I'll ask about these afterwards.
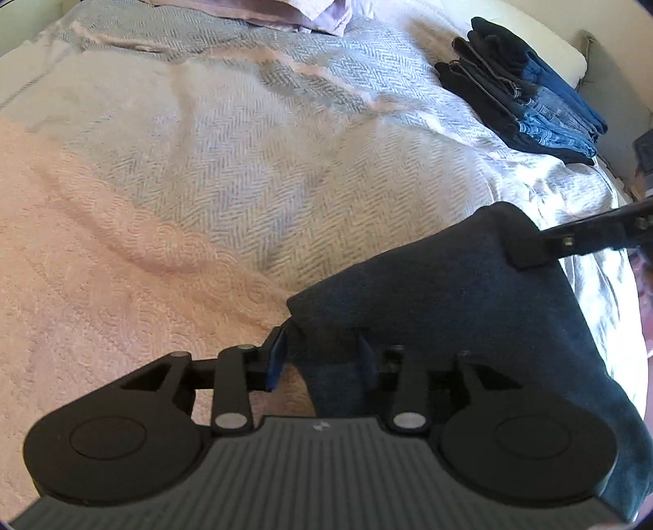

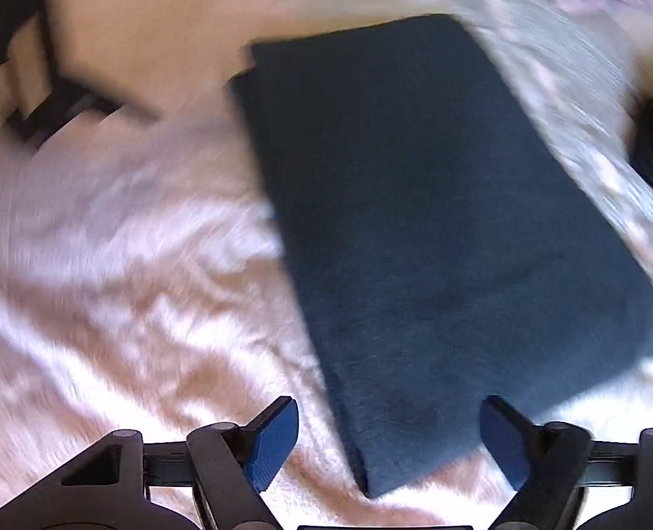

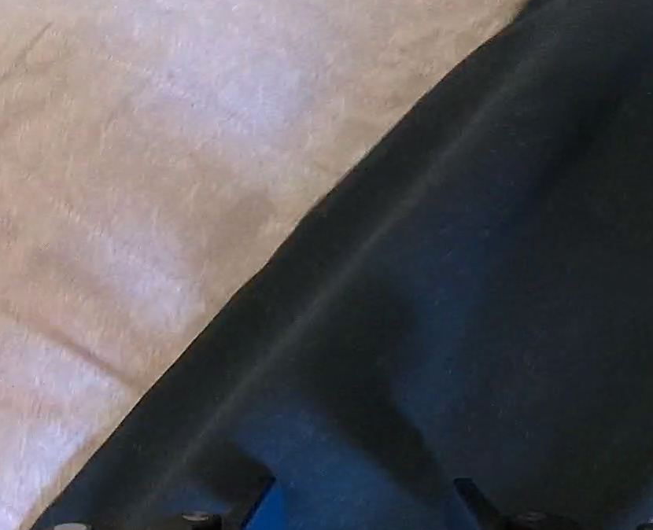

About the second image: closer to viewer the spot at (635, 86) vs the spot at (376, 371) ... spot at (376, 371)
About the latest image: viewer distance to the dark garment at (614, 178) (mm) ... 165
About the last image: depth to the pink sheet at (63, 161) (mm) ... 247
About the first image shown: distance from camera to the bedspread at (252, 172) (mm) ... 218
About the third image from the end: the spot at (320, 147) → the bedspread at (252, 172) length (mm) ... 68
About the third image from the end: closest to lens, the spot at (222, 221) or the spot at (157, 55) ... spot at (222, 221)
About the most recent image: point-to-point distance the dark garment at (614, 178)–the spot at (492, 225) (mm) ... 45
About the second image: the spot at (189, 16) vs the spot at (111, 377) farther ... spot at (189, 16)
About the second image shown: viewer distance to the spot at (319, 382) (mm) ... 228
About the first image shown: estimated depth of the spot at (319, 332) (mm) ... 143
